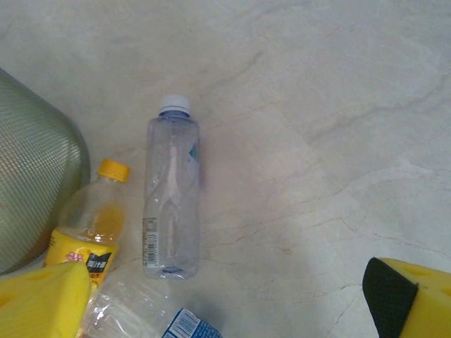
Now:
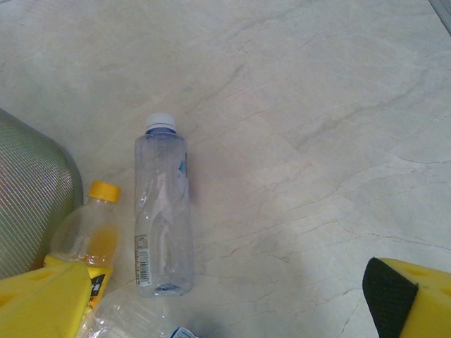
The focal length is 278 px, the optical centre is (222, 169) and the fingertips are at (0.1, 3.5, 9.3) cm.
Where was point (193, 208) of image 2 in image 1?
[202, 194]
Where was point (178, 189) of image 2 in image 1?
[189, 175]
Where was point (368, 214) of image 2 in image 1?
[373, 214]
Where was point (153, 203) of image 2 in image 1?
[164, 187]
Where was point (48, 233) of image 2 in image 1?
[55, 208]
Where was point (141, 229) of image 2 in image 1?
[150, 212]
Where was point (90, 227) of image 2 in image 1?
[98, 205]
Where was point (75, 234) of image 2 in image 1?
[83, 211]
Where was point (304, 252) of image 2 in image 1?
[306, 246]
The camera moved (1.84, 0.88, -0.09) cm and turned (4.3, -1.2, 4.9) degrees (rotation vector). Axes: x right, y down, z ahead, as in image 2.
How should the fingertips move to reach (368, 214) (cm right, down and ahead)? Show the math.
In image 1: (373, 214)
Lens distortion: small
Corrected for the turn = (373, 214) rotated by (-4.3, 1.2, -4.9) degrees = (387, 223)
Shift in x = 387 - 368 = 19 px
Pixels from centre = 387 - 222 = 165 px
Depth = (focal length × move right - pixels from centre × move ahead) / shift = (278 × 1.84 - 165 × (-0.09)) / 19 = (511.52 - (-14.85)) / 19 = 526.37 / 19 = 27.7 cm
Right of the camera ≈ 14.8 cm
Down from the camera ≈ 4.5 cm
Offset = (right, down, depth) - fingertips = (14.8, 4.5, 27.7) - (0.1, 3.5, 9.3) = (14.7, 1.0, 18.4) cm
Between the fingers? no
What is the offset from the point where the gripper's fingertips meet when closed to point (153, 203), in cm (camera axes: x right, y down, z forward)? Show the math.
In image 1: (164, 187)
Lens distortion: small
Corrected for the turn = (164, 187) rotated by (-4.3, 1.2, -4.9) degrees = (172, 213)
Shift in x = 172 - 153 = 19 px
Pixels from centre = 172 - 222 = -50 px
Depth = (focal length × move right - pixels from centre × move ahead) / shift = (278 × 1.84 - (-50) × (-0.09)) / 19 = (511.52 - 4.5) / 19 = 507.02 / 19 = 26.7 cm
Right of the camera = (x - centre x) × depth / focal length = (153 - 222) × 26.7 / 278 = -6.6 cm
Down from the camera = (y - centre y) × depth / focal length = (203 - 169) × 26.7 / 278 = 3.3 cm
Offset = (right, down, depth) - fingertips = (-6.6, 3.3, 26.7) - (0.1, 3.5, 9.3) = (-6.7, -0.2, 17.4) cm
Between the fingers? no
